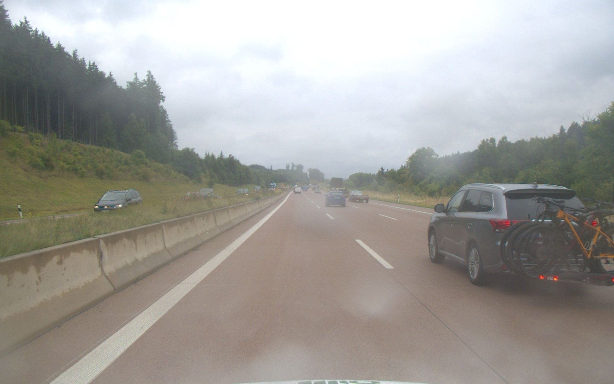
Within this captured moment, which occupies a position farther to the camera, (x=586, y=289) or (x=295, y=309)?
(x=295, y=309)

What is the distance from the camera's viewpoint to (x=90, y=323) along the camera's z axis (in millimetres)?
6010

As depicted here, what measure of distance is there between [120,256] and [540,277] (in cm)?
620

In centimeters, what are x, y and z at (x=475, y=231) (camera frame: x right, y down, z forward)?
(279, 69, 881)

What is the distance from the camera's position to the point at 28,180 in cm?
6057

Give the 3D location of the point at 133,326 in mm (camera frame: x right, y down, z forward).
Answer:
(-2022, 1480, 5839)

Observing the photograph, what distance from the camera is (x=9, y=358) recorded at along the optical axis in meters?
4.71

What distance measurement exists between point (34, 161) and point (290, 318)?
70.0 metres

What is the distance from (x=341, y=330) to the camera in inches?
228

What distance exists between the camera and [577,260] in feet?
20.1

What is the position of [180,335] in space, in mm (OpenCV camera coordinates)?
(-1396, 1482, 5468)

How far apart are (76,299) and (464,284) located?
5.91m

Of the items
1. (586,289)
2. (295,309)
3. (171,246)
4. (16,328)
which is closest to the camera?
(16,328)

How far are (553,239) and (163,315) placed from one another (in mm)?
4889

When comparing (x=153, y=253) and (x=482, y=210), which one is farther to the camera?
(x=153, y=253)

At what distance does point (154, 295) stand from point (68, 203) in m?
57.1

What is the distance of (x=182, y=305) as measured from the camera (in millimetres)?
7006

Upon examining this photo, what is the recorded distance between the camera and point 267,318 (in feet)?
20.2

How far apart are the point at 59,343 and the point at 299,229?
15.3 meters

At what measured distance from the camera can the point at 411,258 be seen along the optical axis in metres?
12.1

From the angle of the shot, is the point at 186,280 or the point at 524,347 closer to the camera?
the point at 524,347

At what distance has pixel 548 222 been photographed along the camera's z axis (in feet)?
20.9

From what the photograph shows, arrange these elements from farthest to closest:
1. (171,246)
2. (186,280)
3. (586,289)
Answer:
(171,246), (186,280), (586,289)
